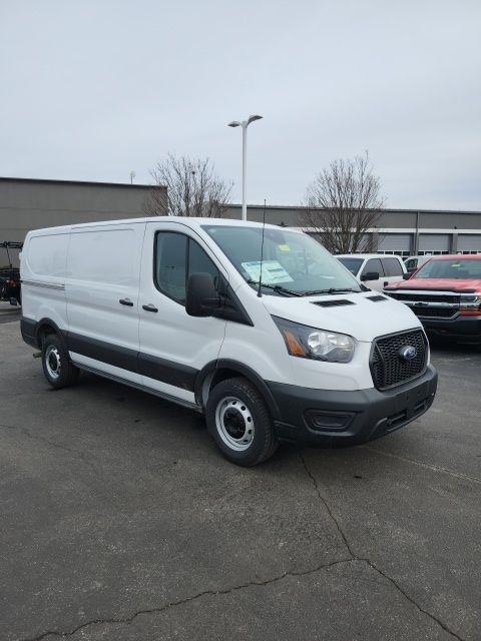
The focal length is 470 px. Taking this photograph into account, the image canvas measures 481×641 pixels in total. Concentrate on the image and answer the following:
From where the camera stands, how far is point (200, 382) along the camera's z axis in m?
4.22

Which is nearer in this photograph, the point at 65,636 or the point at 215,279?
the point at 65,636

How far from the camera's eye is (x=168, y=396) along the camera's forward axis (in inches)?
183

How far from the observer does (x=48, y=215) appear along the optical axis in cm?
3269

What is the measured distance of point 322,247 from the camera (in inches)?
209

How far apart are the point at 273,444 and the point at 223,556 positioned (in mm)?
1110

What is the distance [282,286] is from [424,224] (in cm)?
4471

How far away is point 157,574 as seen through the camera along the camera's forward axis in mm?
2691

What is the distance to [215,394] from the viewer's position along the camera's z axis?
4082mm

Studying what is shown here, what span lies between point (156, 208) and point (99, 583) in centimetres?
2305

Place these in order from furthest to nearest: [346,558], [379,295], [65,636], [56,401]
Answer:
[56,401] > [379,295] > [346,558] > [65,636]

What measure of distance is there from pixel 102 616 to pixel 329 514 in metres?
1.62

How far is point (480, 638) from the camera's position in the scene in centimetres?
225

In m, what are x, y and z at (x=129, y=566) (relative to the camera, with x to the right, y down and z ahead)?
(-0.64, 1.43, 2.76)

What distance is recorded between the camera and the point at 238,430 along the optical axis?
4.03 metres

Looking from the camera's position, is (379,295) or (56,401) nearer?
(379,295)

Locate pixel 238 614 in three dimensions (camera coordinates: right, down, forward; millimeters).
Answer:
(-8, 1489, 2402)

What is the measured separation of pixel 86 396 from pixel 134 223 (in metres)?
2.46

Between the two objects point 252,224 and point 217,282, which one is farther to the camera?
point 252,224

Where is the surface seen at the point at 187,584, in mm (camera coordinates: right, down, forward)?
(-290, 1454, 2613)

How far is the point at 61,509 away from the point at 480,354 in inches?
316

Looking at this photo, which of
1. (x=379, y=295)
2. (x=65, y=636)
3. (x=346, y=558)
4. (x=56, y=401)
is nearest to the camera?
(x=65, y=636)

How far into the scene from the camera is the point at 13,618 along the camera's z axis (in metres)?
2.35
